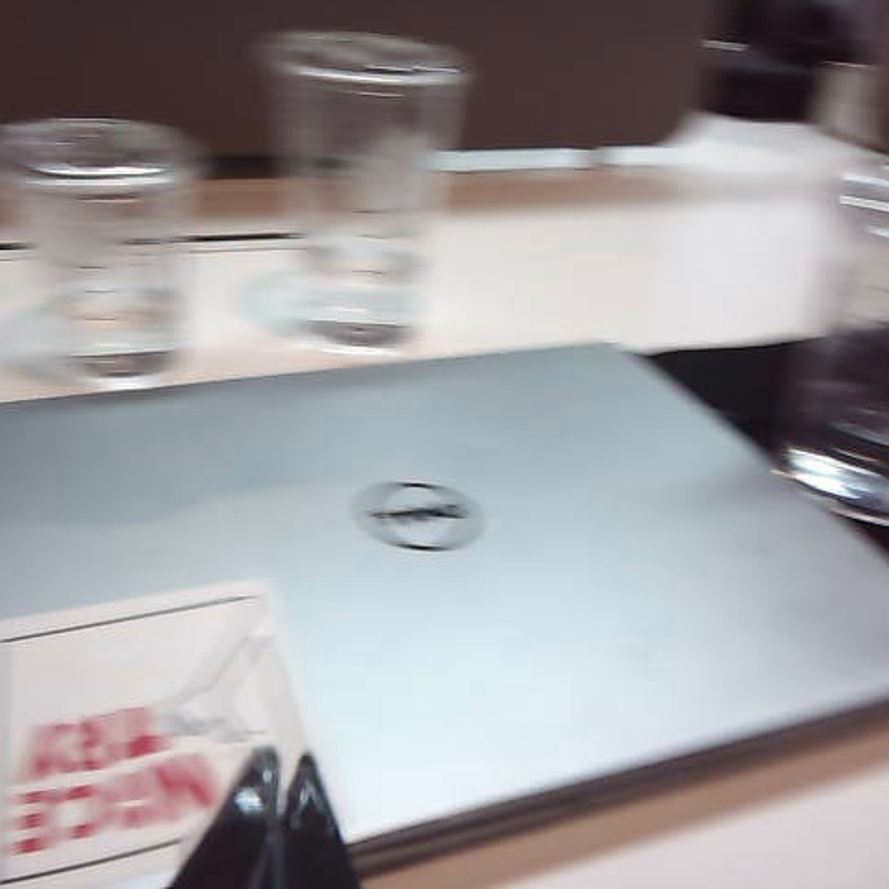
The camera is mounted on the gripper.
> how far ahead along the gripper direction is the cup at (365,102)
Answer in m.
That'd be 0.346 m.
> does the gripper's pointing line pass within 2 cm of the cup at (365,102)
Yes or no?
No.
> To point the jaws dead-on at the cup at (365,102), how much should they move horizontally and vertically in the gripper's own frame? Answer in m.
Move the gripper 0.005 m to the right and 0.031 m up.
